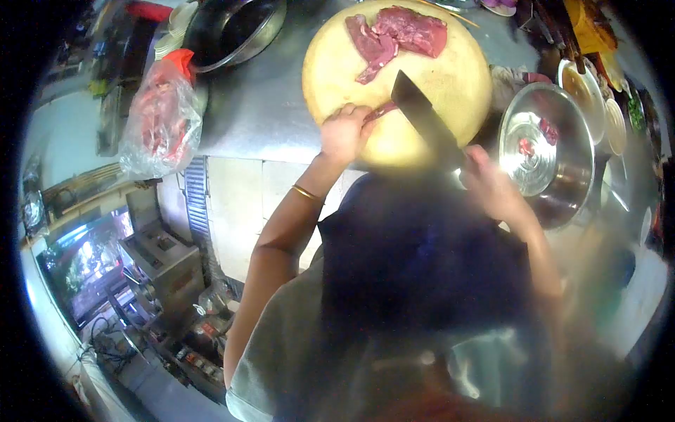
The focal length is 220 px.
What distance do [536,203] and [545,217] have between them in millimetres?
52

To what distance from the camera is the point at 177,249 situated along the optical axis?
1.51 meters

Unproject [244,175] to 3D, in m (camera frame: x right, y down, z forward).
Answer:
(-0.763, -0.249, 1.444)

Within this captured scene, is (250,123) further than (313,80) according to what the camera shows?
Yes

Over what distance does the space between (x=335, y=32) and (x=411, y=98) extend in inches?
10.09

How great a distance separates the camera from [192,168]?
1.59 metres

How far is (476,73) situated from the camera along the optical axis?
12.92 inches

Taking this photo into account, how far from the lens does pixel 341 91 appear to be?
40.8 centimetres

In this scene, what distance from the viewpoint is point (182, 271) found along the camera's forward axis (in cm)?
146.9

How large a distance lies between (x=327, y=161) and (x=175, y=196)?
2053 millimetres

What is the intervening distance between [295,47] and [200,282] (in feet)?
6.84

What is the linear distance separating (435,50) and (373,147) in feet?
0.83

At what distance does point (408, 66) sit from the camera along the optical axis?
0.37 metres

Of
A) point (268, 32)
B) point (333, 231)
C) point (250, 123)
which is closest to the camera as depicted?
point (333, 231)

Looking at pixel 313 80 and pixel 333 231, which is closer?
pixel 333 231

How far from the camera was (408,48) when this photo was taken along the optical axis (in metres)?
0.33

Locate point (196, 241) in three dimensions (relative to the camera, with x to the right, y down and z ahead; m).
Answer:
(-1.425, 0.295, 1.652)

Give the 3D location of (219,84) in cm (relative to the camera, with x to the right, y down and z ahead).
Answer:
(-44.7, -42.9, 55.3)

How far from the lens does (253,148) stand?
55.5cm

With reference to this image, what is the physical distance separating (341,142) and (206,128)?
0.56 metres

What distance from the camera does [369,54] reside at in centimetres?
35.5

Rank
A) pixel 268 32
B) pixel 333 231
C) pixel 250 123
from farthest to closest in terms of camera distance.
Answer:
pixel 250 123 > pixel 268 32 > pixel 333 231
